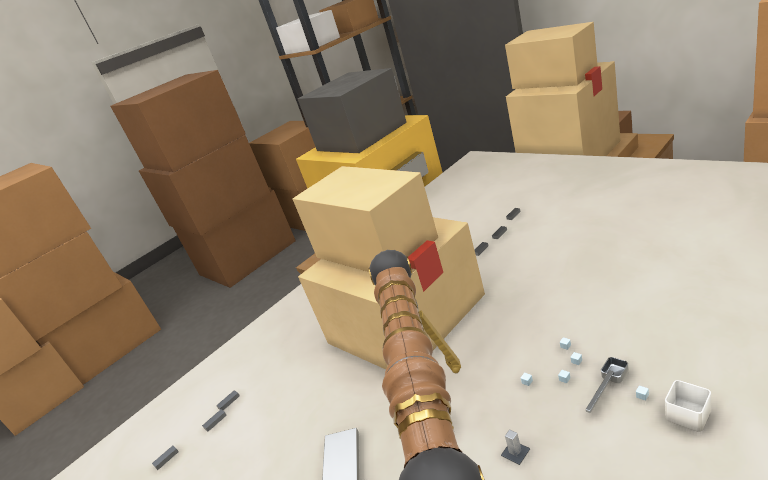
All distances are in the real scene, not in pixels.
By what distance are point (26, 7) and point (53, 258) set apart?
211.5cm

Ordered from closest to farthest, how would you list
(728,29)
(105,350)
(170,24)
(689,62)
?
1. (728,29)
2. (689,62)
3. (105,350)
4. (170,24)

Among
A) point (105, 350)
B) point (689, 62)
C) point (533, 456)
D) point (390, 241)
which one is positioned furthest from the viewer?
point (105, 350)

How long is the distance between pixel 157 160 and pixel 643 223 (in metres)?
3.21

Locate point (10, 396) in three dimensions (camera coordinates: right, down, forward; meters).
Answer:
(-2.294, 0.961, 3.216)

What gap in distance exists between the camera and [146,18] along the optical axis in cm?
460.5

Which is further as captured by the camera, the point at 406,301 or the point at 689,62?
the point at 689,62

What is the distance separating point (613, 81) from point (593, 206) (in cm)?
91.1

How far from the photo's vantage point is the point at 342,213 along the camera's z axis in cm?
145.0

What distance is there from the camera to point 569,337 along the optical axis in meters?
1.47

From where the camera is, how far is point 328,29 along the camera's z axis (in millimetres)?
3865

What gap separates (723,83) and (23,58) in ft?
16.08

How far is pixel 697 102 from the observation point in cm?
327.3

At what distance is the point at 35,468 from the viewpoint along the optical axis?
116.23 inches

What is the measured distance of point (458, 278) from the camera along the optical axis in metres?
1.62

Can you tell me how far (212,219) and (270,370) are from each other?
2.43m

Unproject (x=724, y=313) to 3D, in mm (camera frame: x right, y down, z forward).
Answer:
(899, 194, 1383)

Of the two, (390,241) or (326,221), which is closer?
(390,241)

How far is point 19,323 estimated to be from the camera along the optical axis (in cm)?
317.9

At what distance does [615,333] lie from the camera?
1.43 m

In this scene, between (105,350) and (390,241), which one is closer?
(390,241)

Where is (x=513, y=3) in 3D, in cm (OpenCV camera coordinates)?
(78.8, -143.8, 318.4)

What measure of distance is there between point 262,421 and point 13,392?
2.60 meters
